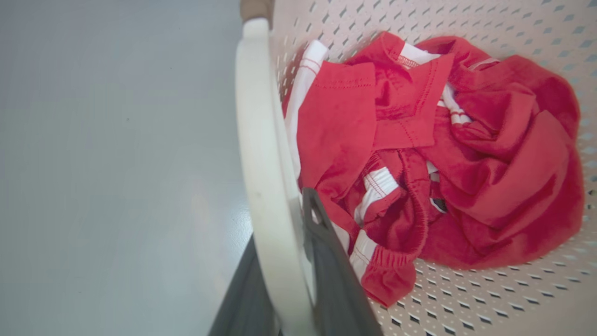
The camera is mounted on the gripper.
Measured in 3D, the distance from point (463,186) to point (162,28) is 315 mm.
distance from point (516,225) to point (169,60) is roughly 350 mm
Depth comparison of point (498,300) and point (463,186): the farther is point (463,186).
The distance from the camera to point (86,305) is 212 mm.
